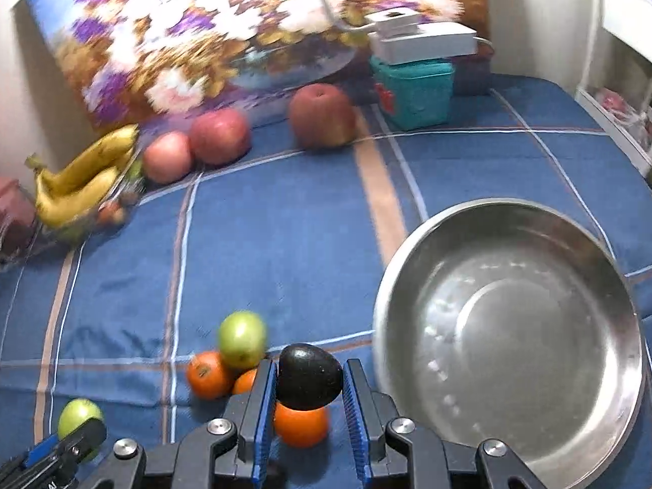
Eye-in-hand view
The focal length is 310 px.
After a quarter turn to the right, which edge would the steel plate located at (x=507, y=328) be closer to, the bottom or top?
Bottom.
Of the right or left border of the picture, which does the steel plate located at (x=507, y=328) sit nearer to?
Right.
